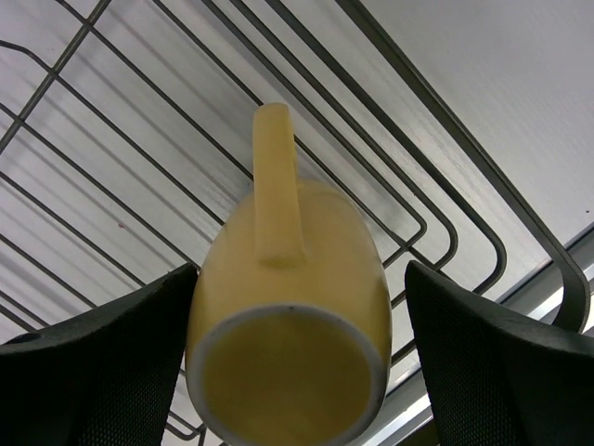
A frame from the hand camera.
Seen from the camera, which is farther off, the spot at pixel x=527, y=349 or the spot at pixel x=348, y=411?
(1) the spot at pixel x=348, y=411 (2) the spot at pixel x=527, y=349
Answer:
(1) the spot at pixel x=348, y=411
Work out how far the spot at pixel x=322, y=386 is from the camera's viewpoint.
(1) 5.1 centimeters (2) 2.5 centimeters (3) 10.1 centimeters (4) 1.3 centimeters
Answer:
(3) 10.1 centimeters
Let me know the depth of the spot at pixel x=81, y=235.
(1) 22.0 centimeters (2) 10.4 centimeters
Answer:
(1) 22.0 centimeters
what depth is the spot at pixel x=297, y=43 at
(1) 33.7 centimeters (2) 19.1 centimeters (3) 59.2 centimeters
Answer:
(2) 19.1 centimeters
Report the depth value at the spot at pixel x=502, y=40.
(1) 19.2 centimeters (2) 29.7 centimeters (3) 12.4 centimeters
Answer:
(1) 19.2 centimeters
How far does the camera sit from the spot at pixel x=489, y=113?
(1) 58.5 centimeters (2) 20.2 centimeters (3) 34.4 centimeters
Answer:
(2) 20.2 centimeters
